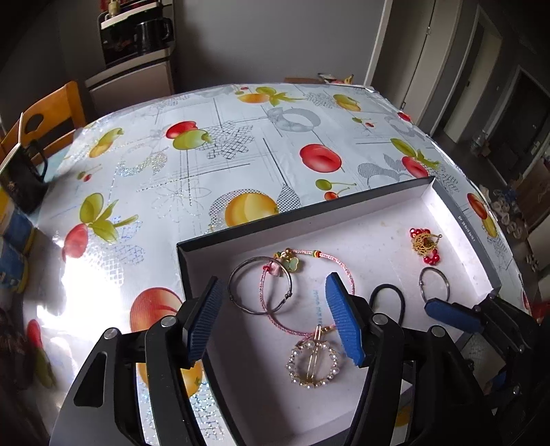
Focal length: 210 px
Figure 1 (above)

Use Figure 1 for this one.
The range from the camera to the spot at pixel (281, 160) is 9.9 in.
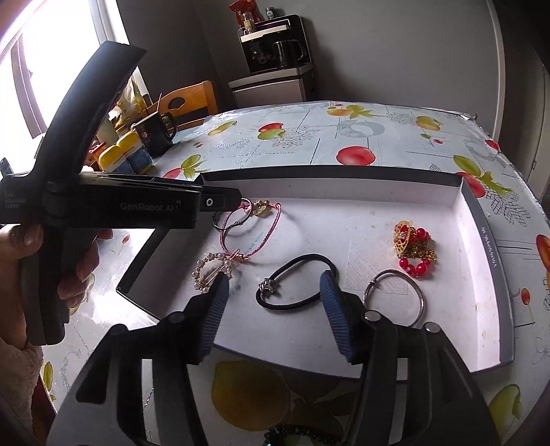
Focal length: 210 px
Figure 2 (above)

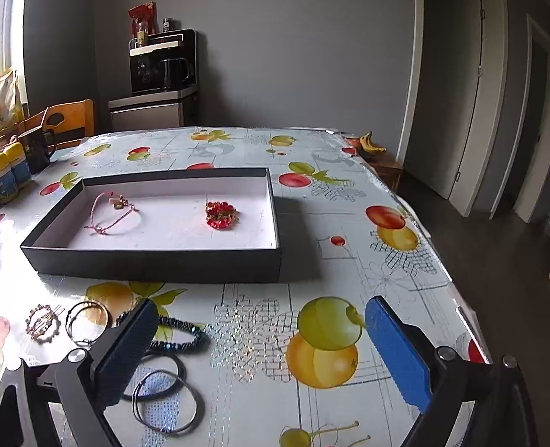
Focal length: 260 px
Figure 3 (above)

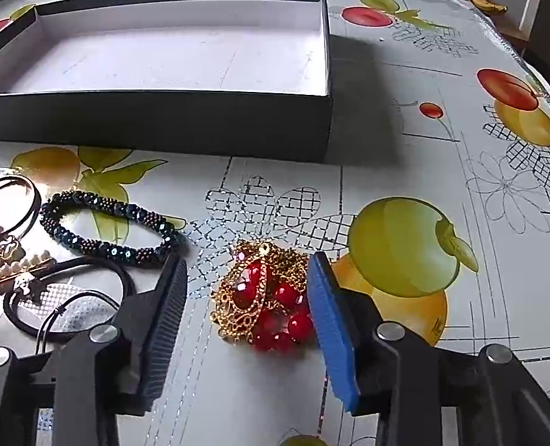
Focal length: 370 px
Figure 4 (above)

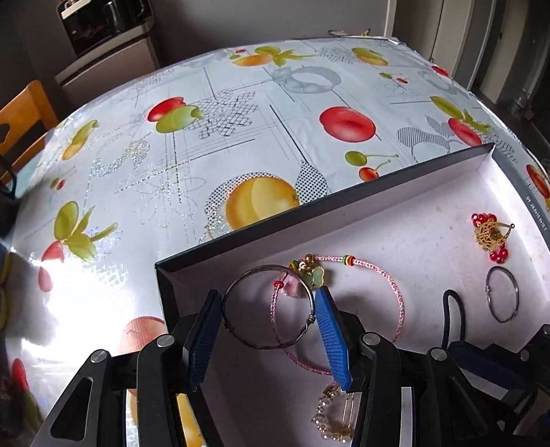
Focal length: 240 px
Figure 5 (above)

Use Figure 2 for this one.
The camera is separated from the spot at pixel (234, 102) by 42.0 in.
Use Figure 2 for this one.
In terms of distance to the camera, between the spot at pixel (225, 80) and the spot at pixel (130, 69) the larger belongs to the spot at pixel (225, 80).
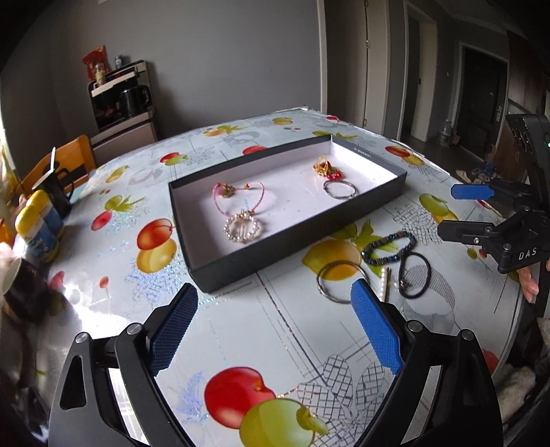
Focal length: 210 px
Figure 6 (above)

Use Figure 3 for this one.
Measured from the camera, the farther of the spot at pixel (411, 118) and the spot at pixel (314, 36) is the spot at pixel (411, 118).
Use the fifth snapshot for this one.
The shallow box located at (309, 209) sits 4.8 in from the camera.
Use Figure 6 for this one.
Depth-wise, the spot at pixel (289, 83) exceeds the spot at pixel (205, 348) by 46.7 in.
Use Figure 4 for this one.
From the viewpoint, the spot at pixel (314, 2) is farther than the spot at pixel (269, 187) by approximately 3.2 in.
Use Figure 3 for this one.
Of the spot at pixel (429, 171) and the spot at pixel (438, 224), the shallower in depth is the spot at pixel (438, 224).
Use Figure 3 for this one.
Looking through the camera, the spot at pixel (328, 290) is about 9.0 in away.
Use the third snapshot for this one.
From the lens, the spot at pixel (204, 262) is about 8.3 in away.
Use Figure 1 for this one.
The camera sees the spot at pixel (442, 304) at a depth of 4.9 in.
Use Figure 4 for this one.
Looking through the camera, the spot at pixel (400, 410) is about 2.4 in away.
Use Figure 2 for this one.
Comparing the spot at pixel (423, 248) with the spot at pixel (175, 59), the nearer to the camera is the spot at pixel (423, 248).
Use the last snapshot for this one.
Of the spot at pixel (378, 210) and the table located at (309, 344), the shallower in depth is the table located at (309, 344).
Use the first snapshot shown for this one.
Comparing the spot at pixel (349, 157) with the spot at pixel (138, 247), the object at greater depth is the spot at pixel (349, 157).
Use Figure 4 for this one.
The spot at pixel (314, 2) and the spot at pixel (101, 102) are 7.8 in apart.
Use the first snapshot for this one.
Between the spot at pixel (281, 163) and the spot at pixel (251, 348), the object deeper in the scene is the spot at pixel (281, 163).
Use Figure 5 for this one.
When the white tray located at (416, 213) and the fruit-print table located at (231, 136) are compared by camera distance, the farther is the fruit-print table.
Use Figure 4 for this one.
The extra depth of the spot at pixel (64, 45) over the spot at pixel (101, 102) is 4.4 in.
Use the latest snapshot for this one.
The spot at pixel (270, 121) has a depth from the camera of 22.8 in.
